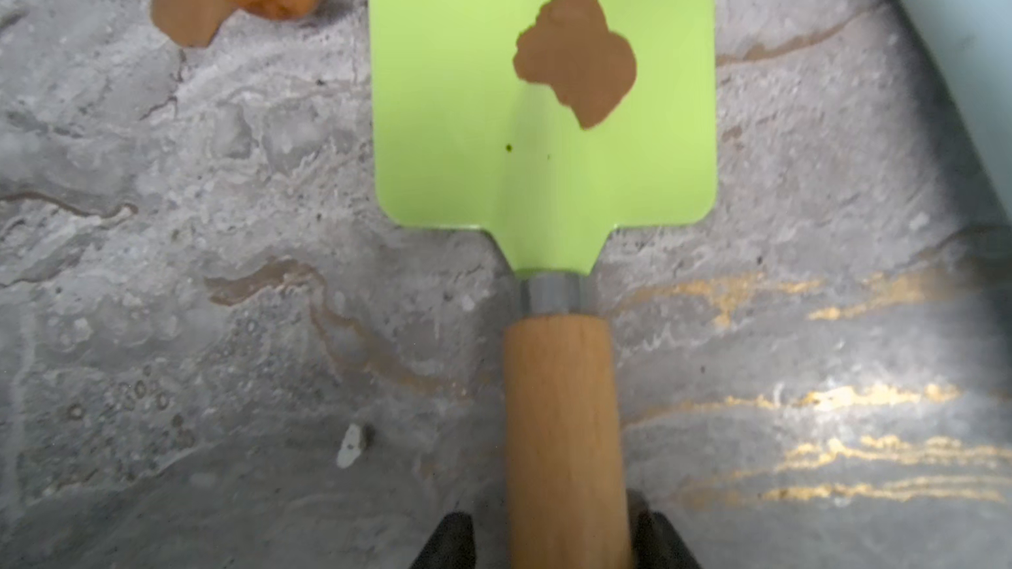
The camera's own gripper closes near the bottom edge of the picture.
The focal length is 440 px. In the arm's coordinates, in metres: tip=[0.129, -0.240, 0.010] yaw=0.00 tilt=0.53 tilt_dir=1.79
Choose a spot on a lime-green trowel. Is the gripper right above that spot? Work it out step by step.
Lime-green trowel: pixel (457, 93)
Where the gripper would land: (559, 543)
Error right in the picture ≈ -0.022 m
Error up in the picture ≈ 0.093 m
Picture right, in the arm's axes = (cos(yaw), sin(yaw)) = (cos(0.00), sin(0.00)) = (1.000, 0.000)
Picture up, in the arm's axes = (-sin(yaw), cos(yaw)) = (0.000, 1.000)
Move = error right · picture right + error up · picture up = -0.022 · (1.000, 0.000) + 0.093 · (0.000, 1.000) = (-0.022, 0.093) m
New position = tip + move = (0.129, -0.240) + (-0.022, 0.093) = (0.107, -0.147) m
Length of the move = √((-0.022)² + 0.093²) = 0.096 m
Lined up (within 0.02 m)? 0.096 ≥ 0.02, so no
